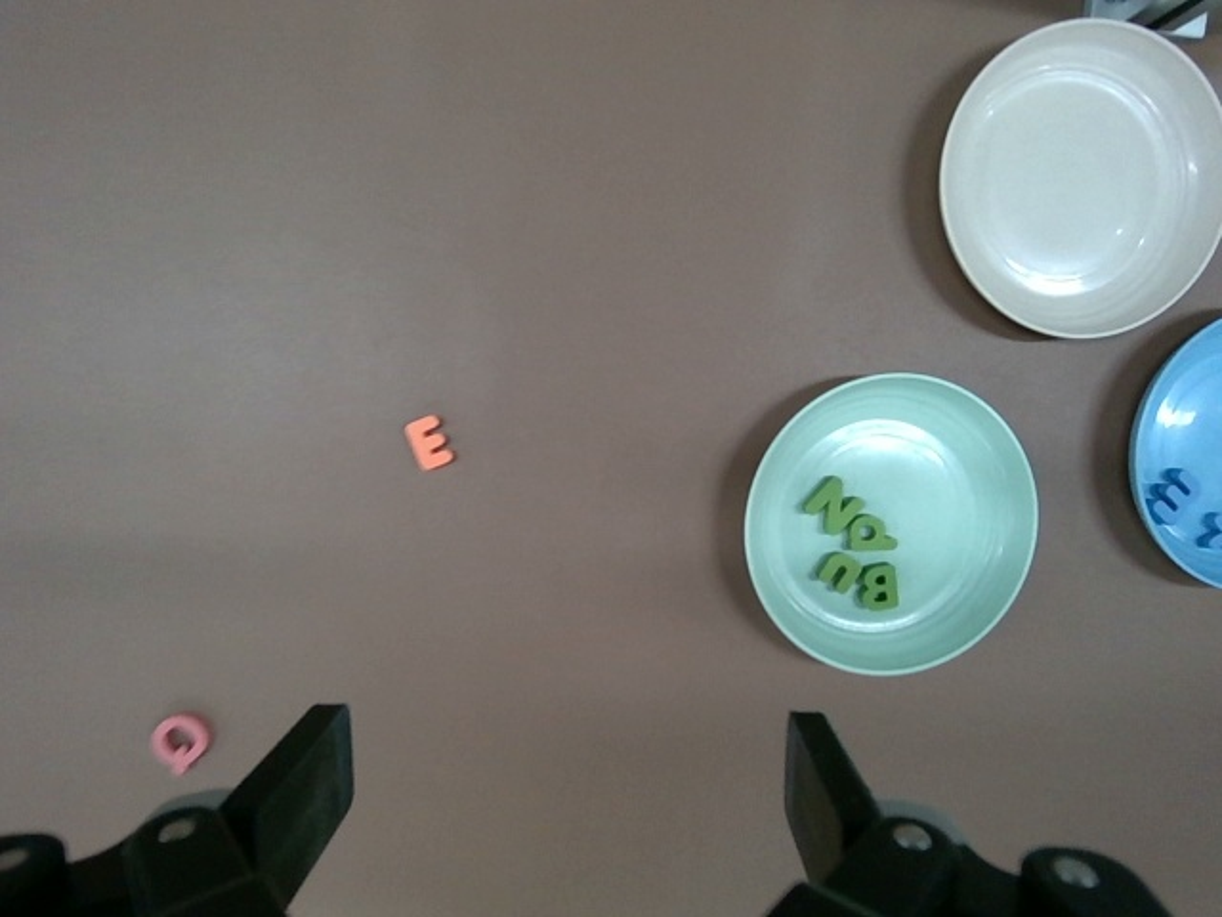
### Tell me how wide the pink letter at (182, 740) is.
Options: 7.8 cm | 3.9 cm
3.9 cm

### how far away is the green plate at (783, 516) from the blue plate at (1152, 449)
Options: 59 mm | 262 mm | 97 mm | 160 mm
262 mm

